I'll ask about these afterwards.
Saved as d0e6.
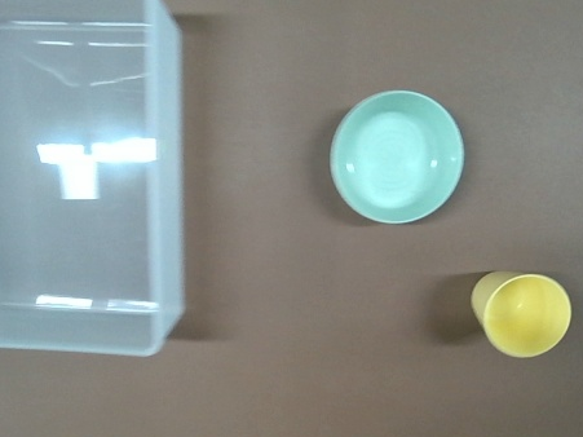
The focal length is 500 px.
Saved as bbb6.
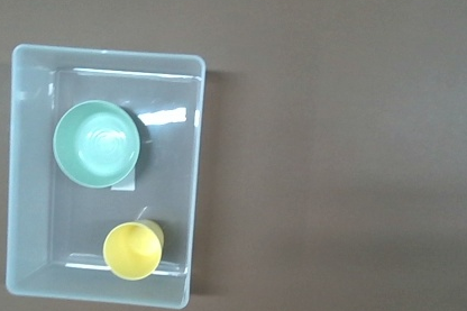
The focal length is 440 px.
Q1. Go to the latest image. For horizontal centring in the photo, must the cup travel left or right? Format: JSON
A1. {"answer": "right"}

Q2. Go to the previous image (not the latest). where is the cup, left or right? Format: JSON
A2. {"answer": "right"}

